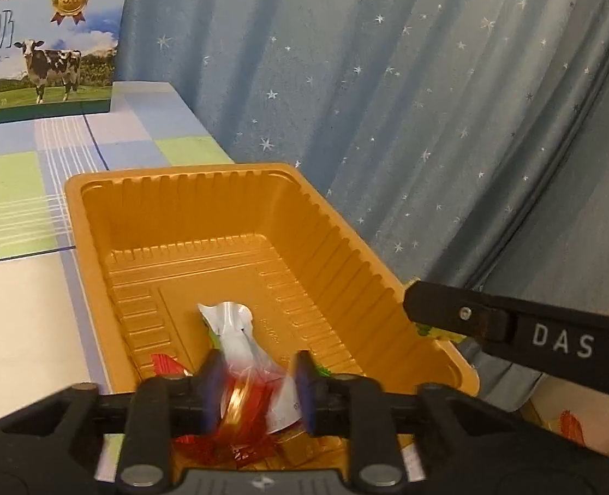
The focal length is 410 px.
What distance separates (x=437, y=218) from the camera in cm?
104.5

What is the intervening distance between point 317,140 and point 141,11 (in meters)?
0.465

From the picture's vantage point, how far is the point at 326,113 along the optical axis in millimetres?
841

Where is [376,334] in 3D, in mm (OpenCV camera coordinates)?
(56, 66, 305)

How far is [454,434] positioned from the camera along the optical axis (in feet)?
0.231

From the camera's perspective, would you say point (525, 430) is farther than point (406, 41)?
No

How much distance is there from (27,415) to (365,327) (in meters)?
0.269

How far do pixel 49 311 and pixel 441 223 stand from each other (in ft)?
3.200

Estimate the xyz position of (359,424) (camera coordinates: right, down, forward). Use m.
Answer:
(0.012, 0.036, 0.078)

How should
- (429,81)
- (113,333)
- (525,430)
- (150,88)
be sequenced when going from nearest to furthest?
(525,430) < (113,333) < (150,88) < (429,81)

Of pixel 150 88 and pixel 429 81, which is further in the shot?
pixel 429 81

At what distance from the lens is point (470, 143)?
0.928 m

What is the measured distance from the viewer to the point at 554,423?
113.5 cm

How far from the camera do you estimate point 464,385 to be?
0.799 ft

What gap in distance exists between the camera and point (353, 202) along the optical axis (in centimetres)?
110.7

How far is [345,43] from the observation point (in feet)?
2.428

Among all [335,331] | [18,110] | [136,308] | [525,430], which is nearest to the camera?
[525,430]

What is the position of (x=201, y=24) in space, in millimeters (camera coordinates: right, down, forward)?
(-175, -401, 636)

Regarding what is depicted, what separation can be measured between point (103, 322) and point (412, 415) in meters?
0.168

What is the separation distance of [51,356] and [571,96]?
3.990 ft

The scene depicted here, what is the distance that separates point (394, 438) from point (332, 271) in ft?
0.883

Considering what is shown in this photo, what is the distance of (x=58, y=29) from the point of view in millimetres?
380
